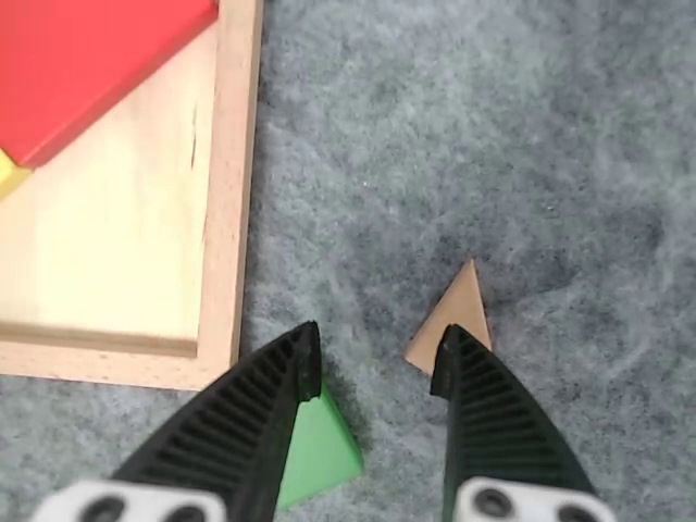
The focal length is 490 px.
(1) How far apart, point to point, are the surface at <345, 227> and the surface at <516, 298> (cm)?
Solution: 5.5
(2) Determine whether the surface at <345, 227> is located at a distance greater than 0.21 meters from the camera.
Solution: nope
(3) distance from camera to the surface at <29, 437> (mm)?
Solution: 152
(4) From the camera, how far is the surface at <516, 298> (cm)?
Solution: 14.7
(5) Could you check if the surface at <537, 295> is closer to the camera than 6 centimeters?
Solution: nope
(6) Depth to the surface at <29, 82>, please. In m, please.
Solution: 0.129
